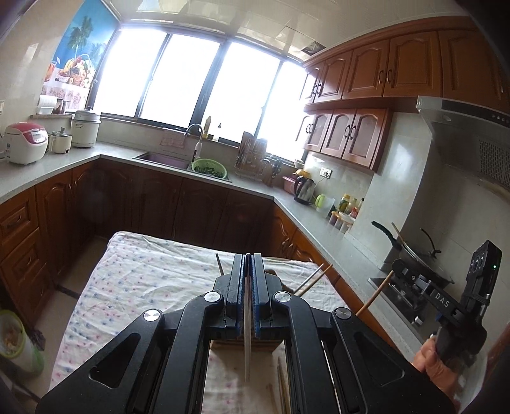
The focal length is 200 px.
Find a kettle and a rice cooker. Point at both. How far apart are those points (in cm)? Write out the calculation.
Kettle: at (303, 186), depth ~ 164.1 cm
Rice cooker: at (87, 127), depth ~ 107.5 cm
Offset across the image ~ 179.7 cm
Depth offset = 164.1 - 107.5 = 56.6 cm
Straight-line distance = sqrt(offset across the image**2 + depth offset**2) = sqrt(179.7**2 + 56.6**2) = 188.4 cm
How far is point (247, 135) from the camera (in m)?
1.801
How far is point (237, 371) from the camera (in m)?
0.283
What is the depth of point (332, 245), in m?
0.938
